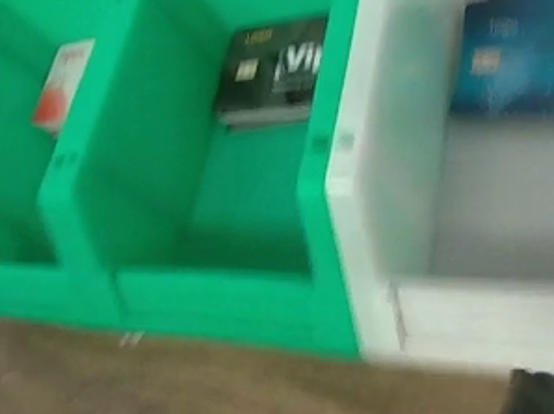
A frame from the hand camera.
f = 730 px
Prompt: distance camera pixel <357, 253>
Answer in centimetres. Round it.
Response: 23 centimetres

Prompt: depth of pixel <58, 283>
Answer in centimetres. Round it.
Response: 32 centimetres

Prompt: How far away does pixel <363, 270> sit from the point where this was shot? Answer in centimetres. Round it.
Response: 24 centimetres

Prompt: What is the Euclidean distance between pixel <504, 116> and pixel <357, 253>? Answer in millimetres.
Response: 100 millimetres

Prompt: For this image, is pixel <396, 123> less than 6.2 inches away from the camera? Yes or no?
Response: no

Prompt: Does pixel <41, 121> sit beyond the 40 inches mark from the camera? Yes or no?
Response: no

